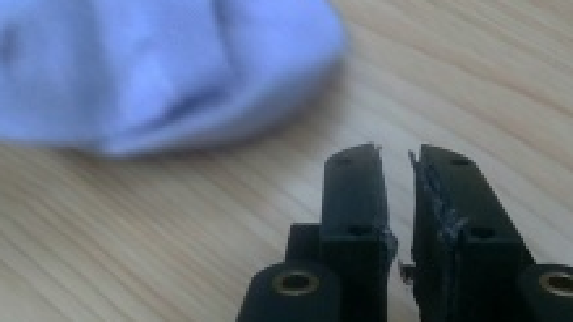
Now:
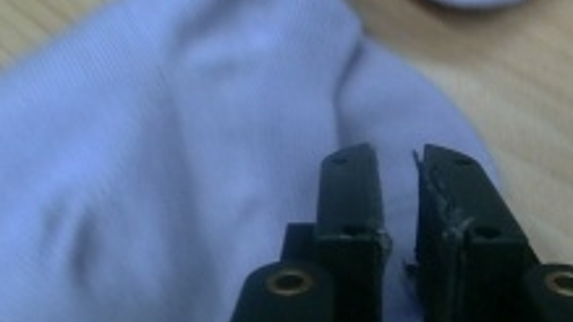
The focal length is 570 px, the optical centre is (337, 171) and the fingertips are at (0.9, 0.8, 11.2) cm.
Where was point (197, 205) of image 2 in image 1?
[101, 38]
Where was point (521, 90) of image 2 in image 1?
out of view
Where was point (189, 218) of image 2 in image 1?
[94, 46]
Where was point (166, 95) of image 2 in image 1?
out of view
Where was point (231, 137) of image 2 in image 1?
out of view
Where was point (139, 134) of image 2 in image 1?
out of view
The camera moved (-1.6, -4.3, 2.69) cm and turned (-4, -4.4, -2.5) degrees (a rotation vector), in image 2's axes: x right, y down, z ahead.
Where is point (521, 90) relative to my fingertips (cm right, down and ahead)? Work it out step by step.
In image 1: out of view, so can't triangulate
Estimated depth ~ 13.7 cm
Right of the camera = (x - centre x) * depth / focal length = (521 - 337) * 13.7 / 570 = 4.4 cm
Down from the camera = (y - centre y) * depth / focal length = (90 - 171) * 13.7 / 570 = -1.9 cm
Offset = (right, down, depth) - fingertips = (4.4, -1.9, 13.7) - (0.9, 0.8, 11.2) = (3.5, -2.7, 2.5) cm
Would the fingertips close on that exact spot? no
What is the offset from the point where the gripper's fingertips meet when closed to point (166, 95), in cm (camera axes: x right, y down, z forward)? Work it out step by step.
In image 1: out of view, so can't triangulate
Estimated depth ~ 10.7 cm
Right of the camera = (x - centre x) * depth / focal length = (166 - 337) * 10.7 / 570 = -3.2 cm
Down from the camera = (y - centre y) * depth / focal length = (95 - 171) * 10.7 / 570 = -1.4 cm
Offset = (right, down, depth) - fingertips = (-3.2, -1.4, 10.7) - (0.9, 0.8, 11.2) = (-4.1, -2.2, -0.5) cm
Would the fingertips close on that exact spot? no
